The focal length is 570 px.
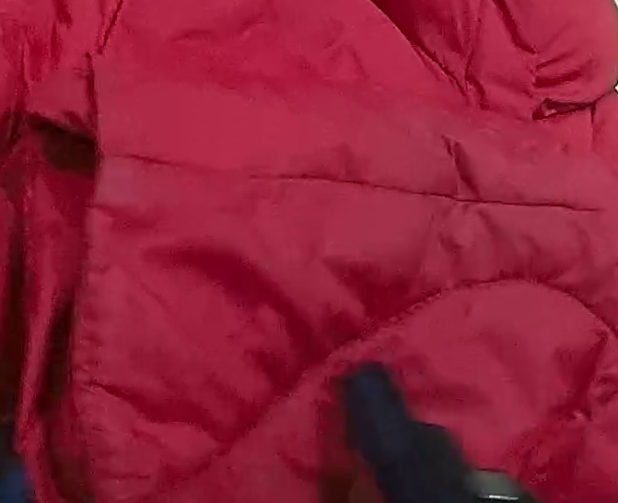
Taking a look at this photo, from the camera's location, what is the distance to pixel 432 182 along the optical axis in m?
0.13

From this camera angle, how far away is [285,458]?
0.11 metres

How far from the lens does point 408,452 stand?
0.09 meters

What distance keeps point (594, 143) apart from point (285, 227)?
10.34 inches

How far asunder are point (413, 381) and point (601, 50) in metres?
0.27

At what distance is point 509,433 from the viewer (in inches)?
5.21

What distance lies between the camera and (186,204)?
0.10 meters

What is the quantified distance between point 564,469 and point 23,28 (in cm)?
17.9

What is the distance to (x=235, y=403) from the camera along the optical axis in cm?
10.7

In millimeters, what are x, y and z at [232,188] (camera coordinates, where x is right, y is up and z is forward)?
(-15, 12, 107)

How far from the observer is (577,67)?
0.923 feet

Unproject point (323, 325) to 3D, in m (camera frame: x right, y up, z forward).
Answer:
(0.003, -0.015, 0.115)

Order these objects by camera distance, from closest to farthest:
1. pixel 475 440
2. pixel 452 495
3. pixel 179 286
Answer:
pixel 452 495 → pixel 179 286 → pixel 475 440

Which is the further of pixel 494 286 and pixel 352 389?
pixel 494 286

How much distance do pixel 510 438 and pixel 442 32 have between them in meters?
0.17

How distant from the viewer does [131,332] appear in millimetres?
96

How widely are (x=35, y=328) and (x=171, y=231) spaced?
0.03 metres

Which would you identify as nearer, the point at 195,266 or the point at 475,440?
the point at 195,266

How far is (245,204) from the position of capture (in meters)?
0.11

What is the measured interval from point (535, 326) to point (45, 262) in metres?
0.12

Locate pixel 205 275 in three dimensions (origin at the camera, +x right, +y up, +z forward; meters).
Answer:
(-0.019, -0.005, 0.103)

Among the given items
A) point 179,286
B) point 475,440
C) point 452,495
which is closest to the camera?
point 452,495

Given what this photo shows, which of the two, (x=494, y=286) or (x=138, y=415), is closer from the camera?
(x=138, y=415)
